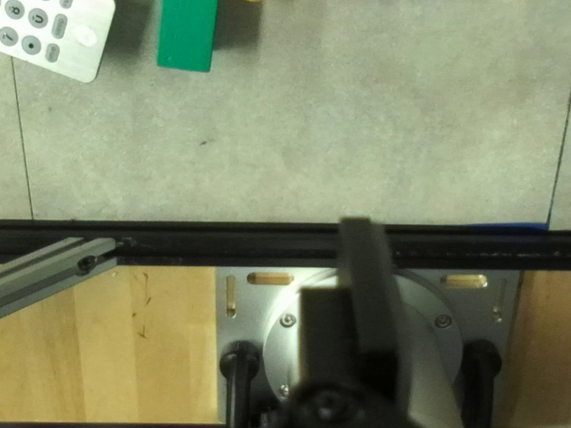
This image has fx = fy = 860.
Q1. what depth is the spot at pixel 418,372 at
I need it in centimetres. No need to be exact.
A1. 45 cm

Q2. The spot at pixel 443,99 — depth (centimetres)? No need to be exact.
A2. 48 cm

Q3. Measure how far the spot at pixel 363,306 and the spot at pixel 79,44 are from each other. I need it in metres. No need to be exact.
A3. 0.35 m

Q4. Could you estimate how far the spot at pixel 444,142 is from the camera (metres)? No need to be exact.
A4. 0.49 m

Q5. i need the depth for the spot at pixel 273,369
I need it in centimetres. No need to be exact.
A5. 56 cm

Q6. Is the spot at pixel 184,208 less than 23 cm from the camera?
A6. No

